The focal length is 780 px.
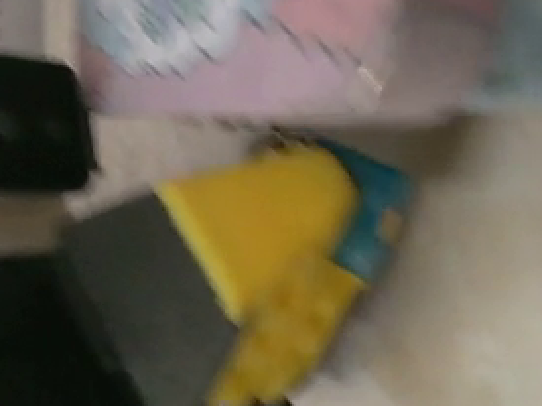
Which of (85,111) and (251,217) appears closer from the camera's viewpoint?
(251,217)

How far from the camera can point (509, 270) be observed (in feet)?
0.590

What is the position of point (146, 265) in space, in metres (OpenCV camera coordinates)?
(-0.027, 0.014, 0.170)

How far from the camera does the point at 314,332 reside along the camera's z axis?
19.3cm

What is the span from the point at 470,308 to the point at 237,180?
0.069 metres

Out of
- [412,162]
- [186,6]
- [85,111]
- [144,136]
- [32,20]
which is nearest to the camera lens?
[186,6]

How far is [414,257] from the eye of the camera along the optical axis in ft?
0.696

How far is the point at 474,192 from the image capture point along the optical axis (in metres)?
0.190

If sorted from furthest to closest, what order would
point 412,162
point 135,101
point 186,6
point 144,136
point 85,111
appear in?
1. point 144,136
2. point 85,111
3. point 412,162
4. point 135,101
5. point 186,6

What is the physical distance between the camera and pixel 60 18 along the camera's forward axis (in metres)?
0.648

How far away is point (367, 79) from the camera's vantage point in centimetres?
9.9

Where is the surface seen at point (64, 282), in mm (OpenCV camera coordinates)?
(-51, 20, 189)

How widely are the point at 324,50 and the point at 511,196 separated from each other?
8.9 cm

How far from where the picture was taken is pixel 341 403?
249 mm

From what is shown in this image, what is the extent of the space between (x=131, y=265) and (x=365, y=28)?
9.4 centimetres

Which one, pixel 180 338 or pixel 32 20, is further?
pixel 32 20

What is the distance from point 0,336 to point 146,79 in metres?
0.068

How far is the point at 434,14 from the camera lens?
3.72 inches

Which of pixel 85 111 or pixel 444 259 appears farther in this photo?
pixel 85 111

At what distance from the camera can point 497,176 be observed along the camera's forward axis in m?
0.183

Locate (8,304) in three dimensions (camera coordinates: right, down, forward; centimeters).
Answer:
(-6.3, 2.4, 18.3)

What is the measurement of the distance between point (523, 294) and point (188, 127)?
8.91 inches

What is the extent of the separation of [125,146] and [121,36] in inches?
11.20
